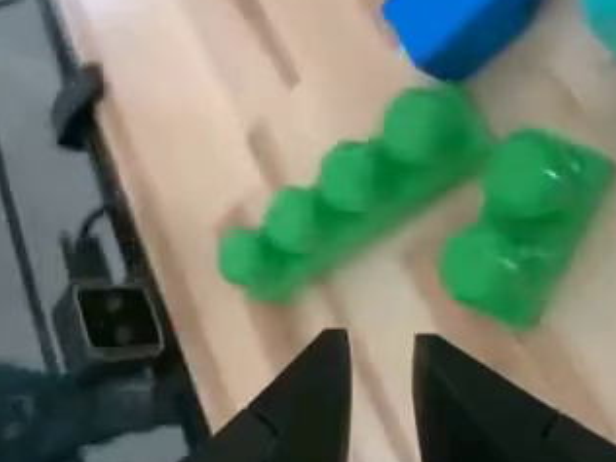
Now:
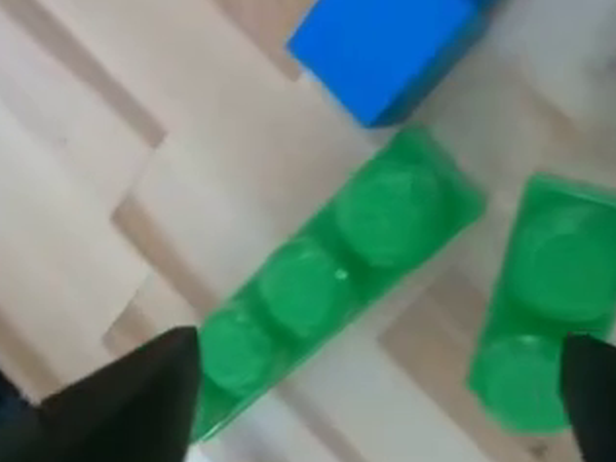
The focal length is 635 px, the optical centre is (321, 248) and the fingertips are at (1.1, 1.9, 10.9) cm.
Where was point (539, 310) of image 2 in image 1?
[502, 206]
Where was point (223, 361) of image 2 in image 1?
[279, 223]
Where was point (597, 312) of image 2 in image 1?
[537, 207]
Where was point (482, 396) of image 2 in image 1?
[444, 267]
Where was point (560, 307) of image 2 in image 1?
[516, 200]
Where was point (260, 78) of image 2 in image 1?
[371, 48]
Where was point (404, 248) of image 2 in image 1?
[418, 151]
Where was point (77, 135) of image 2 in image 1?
[244, 77]
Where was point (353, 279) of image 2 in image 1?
[380, 173]
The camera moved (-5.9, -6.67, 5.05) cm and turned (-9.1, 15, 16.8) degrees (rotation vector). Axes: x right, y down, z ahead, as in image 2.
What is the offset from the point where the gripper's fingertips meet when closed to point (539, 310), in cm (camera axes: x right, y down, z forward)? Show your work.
Same point in image 1: (502, 206)
Lens distortion: small
With the camera's turn undone = (502, 206) rotated by (9.1, -15, -16.8) degrees = (301, 80)
Shift in x = 301 − 539 = -238 px
Pixels from centre = 301 − 321 = -20 px
Depth = (focal length × move right − pixels from centre × move ahead) / shift = (635 × (-5.9) − (-20) × 5.05) / (-238) = (-3746.5 − (-101)) / (-238) = -3645.5 / (-238) = 15.3 cm
Right of the camera = (x − centre x) × depth / focal length = (539 − 321) × 15.3 / 635 = 5.3 cm
Down from the camera = (y − centre y) × depth / focal length = (310 − 248) × 15.3 / 635 = 1.5 cm
Offset = (right, down, depth) − fingertips = (5.3, 1.5, 15.3) − (1.1, 1.9, 10.9) = (4.2, -0.4, 4.4) cm
If I closed now, would that point be between the fingertips? no
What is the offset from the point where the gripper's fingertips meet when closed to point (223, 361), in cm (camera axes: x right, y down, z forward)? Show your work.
Same point in image 1: (279, 223)
Lens distortion: small
With the camera's turn undone = (279, 223) rotated by (9.1, -15, -16.8) degrees = (83, 157)
Shift in y = 157 − 361 = -204 px
Pixels from centre = 157 − 248 = -91 px
Depth = (focal length × move down − pixels from centre × move ahead) / shift = (635 × (-6.67) − (-91) × 5.05) / (-204) = (-4235.45 − (-459.55)) / (-204) = -3775.9 / (-204) = 18.5 cm
Right of the camera = (x − centre x) × depth / focal length = (223 − 321) × 18.5 / 635 = -2.9 cm
Down from the camera = (y − centre y) × depth / focal length = (361 − 248) × 18.5 / 635 = 3.3 cm
Offset = (right, down, depth) − fingertips = (-2.9, 3.3, 18.5) − (1.1, 1.9, 10.9) = (-4.0, 1.4, 7.6) cm
If I closed now, would that point be between the fingertips? no
